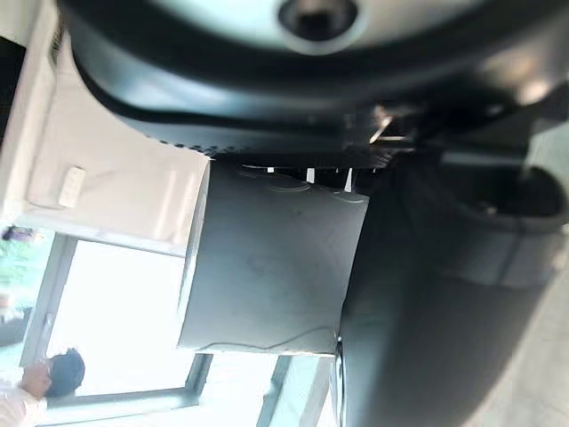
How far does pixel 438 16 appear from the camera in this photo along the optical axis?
0.04 metres

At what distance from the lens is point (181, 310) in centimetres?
8.5

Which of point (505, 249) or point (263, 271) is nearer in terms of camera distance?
point (505, 249)

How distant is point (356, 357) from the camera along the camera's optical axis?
0.07 meters

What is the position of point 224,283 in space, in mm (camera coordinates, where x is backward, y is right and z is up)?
(-79, -21, -17)

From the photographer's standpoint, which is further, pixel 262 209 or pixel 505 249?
pixel 262 209

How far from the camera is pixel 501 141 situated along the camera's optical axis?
4.6cm

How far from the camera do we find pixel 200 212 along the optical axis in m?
0.09

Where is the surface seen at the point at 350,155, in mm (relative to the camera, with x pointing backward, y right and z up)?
(-65, 13, 17)

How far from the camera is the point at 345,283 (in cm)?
8.5

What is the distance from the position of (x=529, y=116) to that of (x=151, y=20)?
64 millimetres

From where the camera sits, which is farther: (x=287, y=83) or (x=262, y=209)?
(x=262, y=209)

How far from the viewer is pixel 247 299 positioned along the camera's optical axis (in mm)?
80

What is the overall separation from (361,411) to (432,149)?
0.202ft

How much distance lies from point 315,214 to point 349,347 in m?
0.04

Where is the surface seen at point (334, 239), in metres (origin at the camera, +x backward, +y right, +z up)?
(-0.086, 0.012, -0.004)

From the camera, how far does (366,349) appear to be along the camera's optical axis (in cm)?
6.2

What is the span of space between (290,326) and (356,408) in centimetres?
2.8

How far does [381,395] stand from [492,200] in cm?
4.7

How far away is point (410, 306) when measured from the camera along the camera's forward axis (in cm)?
5.3

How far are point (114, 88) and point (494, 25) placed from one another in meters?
0.06
